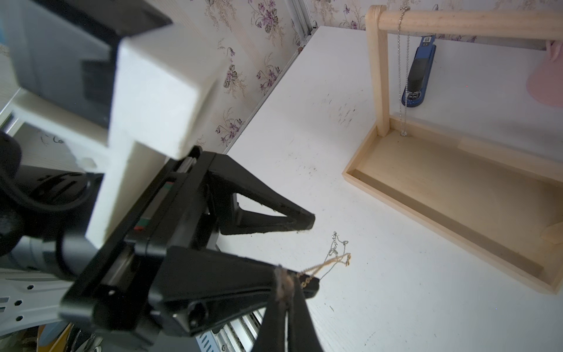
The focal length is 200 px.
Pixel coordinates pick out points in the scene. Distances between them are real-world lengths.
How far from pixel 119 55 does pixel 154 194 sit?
3.00 inches

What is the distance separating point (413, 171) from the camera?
0.379 meters

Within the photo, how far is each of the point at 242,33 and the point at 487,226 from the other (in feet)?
2.326

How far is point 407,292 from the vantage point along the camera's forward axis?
0.322m

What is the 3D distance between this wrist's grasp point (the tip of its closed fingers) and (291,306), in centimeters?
2.1

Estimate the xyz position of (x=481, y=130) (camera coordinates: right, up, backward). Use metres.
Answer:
(0.358, 0.075, -0.357)

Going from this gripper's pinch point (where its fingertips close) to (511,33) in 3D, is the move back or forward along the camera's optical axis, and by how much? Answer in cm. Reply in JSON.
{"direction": "forward", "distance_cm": 7.5}

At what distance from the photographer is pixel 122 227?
0.090 meters

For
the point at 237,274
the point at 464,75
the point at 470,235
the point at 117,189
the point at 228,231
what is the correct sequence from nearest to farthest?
the point at 117,189
the point at 237,274
the point at 228,231
the point at 470,235
the point at 464,75

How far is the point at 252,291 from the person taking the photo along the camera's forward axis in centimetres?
9.4

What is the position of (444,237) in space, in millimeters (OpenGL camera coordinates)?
(265, -97, -324)

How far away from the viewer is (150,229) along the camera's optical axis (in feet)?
0.299

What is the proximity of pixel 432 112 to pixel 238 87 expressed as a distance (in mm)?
548

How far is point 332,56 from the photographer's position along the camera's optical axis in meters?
0.588

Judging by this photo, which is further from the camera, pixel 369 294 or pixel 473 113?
pixel 473 113

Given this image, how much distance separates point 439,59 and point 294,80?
1.194 ft

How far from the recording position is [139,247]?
86 millimetres

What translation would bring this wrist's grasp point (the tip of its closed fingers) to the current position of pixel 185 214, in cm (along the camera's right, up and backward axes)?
(-5.1, 3.2, -0.5)

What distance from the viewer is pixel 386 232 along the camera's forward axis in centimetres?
36.4

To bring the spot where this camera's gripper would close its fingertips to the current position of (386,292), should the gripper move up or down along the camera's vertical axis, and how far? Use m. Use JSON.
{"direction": "down", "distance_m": 0.134}

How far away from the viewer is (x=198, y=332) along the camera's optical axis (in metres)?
0.109

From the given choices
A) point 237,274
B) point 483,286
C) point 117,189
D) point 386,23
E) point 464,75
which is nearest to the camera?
point 117,189

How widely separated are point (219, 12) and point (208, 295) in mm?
658

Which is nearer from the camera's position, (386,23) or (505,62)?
(386,23)

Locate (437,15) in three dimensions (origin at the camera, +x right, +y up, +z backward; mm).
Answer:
(154, 149, -198)

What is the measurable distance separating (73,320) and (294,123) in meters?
0.532

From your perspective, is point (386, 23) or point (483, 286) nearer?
point (386, 23)
